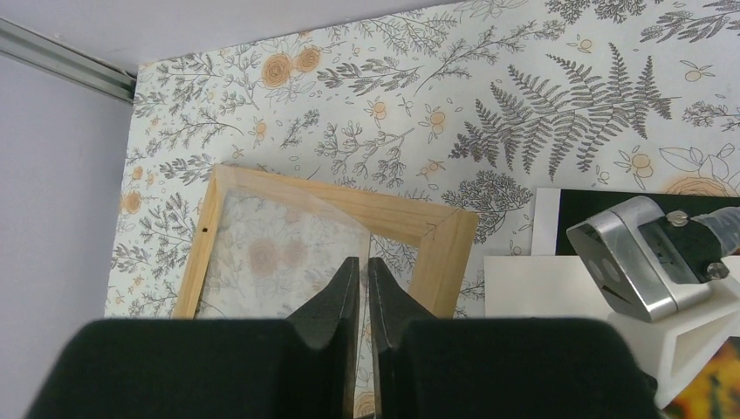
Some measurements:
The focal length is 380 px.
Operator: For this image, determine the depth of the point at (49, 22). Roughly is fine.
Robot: 16in
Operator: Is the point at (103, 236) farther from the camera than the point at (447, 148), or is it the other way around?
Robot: The point at (103, 236)
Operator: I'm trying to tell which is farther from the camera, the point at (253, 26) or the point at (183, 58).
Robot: The point at (183, 58)
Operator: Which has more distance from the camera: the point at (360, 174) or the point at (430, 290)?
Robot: The point at (360, 174)
